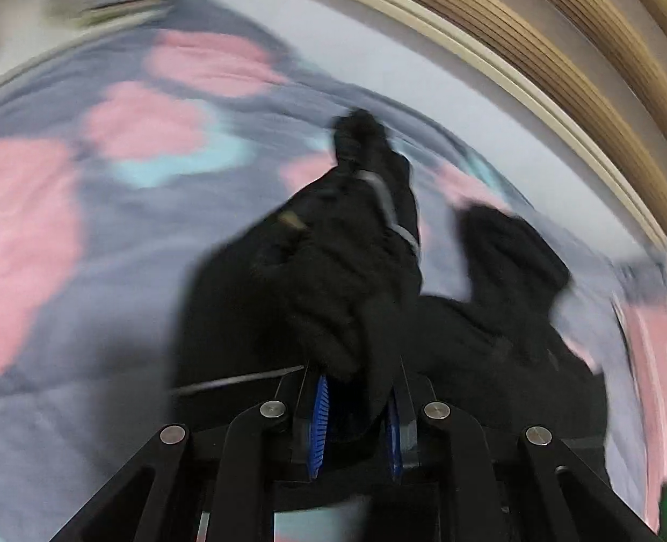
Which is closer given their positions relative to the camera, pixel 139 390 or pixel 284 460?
pixel 284 460

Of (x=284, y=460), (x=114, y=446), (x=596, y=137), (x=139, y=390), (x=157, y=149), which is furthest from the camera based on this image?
(x=596, y=137)

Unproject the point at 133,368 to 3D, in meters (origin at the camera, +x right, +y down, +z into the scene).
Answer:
(-0.164, 0.080, 0.228)

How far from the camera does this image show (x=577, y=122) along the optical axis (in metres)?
0.56

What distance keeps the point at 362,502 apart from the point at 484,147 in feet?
2.54

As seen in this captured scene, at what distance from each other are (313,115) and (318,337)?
58.4 cm

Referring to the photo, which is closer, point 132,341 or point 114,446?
point 114,446

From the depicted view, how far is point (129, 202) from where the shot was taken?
311 mm

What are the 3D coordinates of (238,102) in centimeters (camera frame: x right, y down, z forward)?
(-17.3, -29.4, 51.9)

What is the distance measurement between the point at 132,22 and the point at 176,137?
43.1 centimetres

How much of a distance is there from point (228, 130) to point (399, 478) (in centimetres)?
50.4

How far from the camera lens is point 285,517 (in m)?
0.21

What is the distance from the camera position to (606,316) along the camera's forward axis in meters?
0.71

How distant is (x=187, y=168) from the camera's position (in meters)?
0.38

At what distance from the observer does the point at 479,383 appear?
1.251ft

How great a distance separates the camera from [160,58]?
488 millimetres

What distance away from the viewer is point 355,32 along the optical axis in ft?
1.93

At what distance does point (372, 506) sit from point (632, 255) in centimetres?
115.9

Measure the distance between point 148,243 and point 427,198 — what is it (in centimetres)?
47.8

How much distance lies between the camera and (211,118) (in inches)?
18.04

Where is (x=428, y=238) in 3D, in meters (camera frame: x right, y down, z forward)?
(0.153, -0.052, 0.521)

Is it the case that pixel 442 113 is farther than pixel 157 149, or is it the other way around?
pixel 442 113

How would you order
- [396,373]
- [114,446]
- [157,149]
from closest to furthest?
[396,373] < [114,446] < [157,149]
